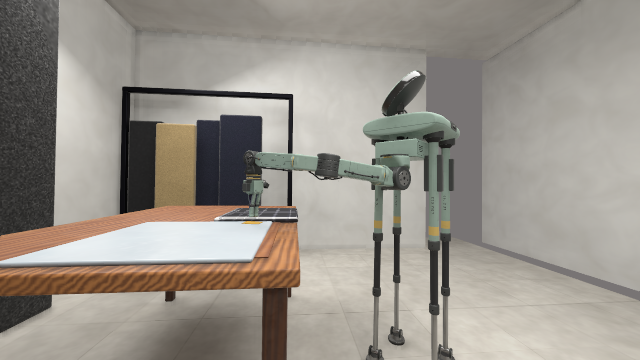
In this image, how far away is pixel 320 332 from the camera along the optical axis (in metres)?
1.608

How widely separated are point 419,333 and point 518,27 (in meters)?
3.918

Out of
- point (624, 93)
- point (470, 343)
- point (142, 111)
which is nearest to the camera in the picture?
point (470, 343)

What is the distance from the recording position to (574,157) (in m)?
2.841

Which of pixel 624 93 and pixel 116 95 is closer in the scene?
pixel 624 93

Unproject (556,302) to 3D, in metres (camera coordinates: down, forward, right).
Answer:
(0.995, 2.058, 1.922)

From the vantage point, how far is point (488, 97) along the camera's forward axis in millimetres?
4118

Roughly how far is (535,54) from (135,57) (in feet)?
17.466

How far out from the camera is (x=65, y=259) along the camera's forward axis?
0.584 m

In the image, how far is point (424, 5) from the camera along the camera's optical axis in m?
2.905

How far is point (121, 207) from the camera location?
3.073 meters

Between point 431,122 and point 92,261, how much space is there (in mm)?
1199

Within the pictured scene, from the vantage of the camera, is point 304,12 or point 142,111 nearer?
point 304,12

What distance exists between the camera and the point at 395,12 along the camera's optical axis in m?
3.028

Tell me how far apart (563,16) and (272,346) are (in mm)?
4456

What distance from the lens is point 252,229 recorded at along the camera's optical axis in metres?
0.985

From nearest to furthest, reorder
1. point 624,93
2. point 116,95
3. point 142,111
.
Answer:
point 624,93 < point 116,95 < point 142,111

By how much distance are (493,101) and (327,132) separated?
2.717m

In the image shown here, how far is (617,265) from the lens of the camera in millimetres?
2452

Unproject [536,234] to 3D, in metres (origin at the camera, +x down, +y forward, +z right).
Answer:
(0.705, 3.275, 2.799)

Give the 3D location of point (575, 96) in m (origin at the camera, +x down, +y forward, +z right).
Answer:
(-0.936, 2.839, 2.863)

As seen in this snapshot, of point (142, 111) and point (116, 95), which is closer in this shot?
point (116, 95)

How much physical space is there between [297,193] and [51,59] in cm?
264.5
